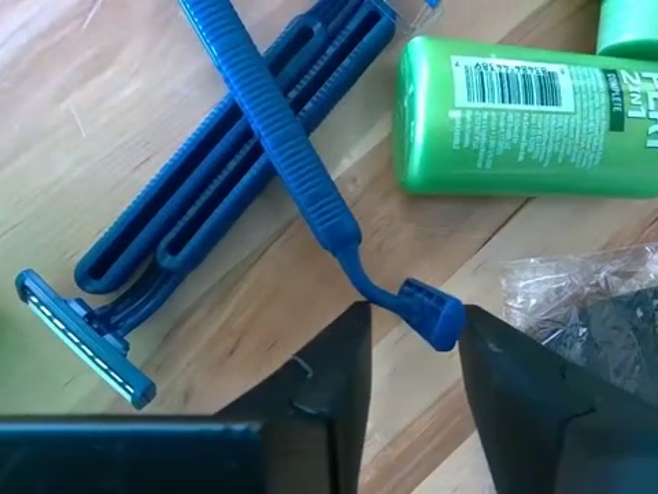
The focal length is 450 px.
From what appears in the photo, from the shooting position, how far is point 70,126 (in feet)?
0.366

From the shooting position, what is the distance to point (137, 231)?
109 mm

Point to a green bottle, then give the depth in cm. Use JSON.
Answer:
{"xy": [536, 115], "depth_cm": 10.1}

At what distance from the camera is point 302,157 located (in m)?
0.100

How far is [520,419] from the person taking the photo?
0.223ft

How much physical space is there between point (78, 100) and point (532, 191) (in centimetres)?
11.4

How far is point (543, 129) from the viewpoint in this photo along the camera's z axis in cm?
10.1

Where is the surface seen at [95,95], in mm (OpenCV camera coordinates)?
(-55, -36, 112)

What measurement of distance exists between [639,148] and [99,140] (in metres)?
0.134

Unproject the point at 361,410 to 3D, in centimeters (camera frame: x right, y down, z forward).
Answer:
(0.7, 3.3, 8.8)

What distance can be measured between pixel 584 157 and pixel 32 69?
5.24 inches

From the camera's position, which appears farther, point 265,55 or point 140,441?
point 265,55

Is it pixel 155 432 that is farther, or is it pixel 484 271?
pixel 484 271

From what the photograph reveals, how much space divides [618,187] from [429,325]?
0.065 m

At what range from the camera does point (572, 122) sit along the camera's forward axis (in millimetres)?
102

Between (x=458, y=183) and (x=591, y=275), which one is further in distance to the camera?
(x=591, y=275)

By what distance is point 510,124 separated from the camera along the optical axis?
0.328 ft

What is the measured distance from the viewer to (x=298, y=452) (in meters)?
0.044
